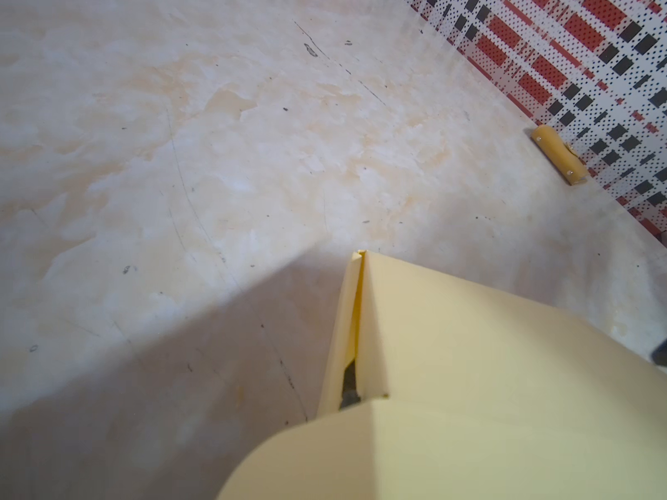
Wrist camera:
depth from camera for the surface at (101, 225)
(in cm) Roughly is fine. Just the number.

16

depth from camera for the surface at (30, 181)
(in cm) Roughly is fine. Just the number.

16

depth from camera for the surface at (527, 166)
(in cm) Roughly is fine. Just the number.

39

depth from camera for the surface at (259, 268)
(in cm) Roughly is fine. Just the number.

18

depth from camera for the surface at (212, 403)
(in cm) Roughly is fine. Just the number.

14

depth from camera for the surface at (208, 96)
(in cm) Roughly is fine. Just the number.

23

